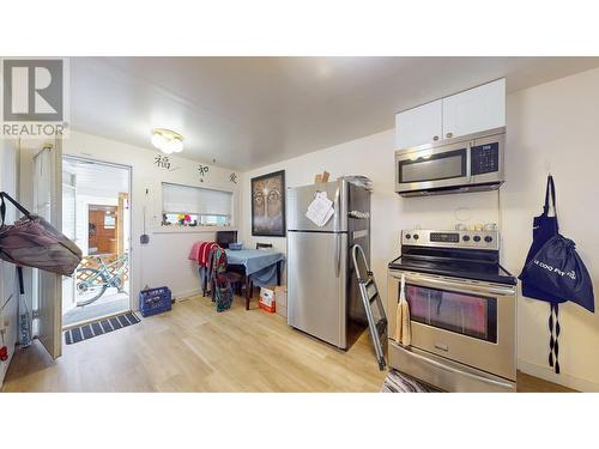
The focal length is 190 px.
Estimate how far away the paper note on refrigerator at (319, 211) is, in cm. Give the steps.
Opposite edges: (326, 192), (309, 220)
True size: about 31.5 cm
Size in pixels = sqrt((326 - 309)^2 + (220 - 192)^2) = 33 px
Depth = focal length * true size / size in pixels = 190 * 31.5 / 33 = 181.4 cm
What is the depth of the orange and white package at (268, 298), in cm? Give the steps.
Opposite edges: (267, 287), (267, 311)
True size: about 33.5 cm
Size in pixels = 311 - 287 = 24 px
Depth = focal length * true size / size in pixels = 190 * 33.5 / 24 = 265.2 cm
